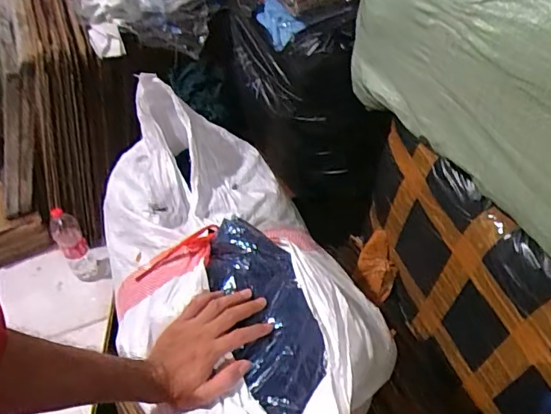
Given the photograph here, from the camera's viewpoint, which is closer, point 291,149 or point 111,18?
point 291,149

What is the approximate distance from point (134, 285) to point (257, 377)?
10.43 inches

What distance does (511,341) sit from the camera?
27.09 inches

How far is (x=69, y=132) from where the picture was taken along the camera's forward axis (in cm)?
158.1

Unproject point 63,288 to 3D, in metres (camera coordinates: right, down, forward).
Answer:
(-0.756, 0.289, 1.787)

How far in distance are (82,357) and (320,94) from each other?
2.228ft

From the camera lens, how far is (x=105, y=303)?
1.78 m

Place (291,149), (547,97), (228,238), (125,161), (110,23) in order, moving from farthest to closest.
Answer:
(110,23) > (291,149) > (125,161) > (228,238) > (547,97)

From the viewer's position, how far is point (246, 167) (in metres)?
0.90

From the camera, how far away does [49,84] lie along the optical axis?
1.46 meters

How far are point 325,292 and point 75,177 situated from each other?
1291 mm

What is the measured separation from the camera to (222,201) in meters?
0.85

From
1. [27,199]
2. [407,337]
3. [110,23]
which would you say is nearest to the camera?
[407,337]

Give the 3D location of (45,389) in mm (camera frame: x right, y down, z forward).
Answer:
(-239, 190, 520)

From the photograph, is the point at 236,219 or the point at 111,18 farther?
the point at 111,18

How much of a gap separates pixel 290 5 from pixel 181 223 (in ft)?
1.53

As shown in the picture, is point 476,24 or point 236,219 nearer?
point 476,24

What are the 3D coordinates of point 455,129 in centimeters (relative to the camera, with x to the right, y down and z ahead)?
(23.1, -9.9, 64.3)

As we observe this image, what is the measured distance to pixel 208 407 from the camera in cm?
59.6

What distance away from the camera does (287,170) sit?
3.965 ft

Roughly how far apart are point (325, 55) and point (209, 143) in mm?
270

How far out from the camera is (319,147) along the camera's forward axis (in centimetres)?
112.5

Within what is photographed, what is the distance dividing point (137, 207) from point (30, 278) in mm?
1210
